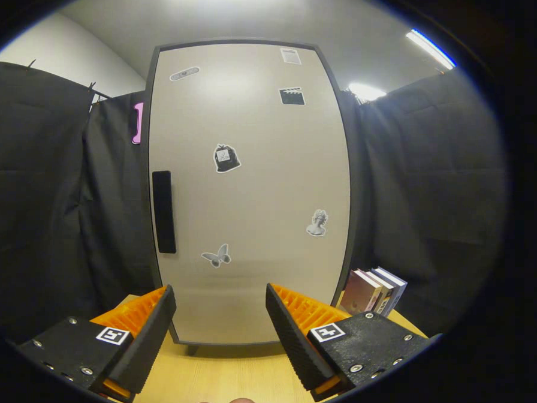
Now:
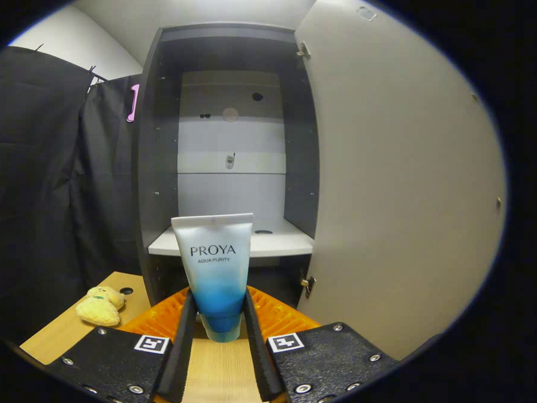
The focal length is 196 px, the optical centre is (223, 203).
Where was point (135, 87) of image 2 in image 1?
[138, 106]
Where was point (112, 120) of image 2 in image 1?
[117, 141]
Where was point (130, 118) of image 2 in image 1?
[135, 140]
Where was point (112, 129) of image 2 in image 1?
[117, 151]
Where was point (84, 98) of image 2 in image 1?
[87, 118]
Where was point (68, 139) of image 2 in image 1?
[75, 159]
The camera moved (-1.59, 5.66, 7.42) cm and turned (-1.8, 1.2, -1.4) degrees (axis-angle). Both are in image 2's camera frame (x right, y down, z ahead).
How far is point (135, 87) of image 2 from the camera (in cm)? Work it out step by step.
Match in image 1: (138, 106)
Lens distortion: too large to triangulate
Depth ≈ 84.3 cm
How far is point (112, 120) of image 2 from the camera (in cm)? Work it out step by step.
Match in image 1: (117, 141)
Lens distortion: too large to triangulate
Depth ≈ 82.0 cm
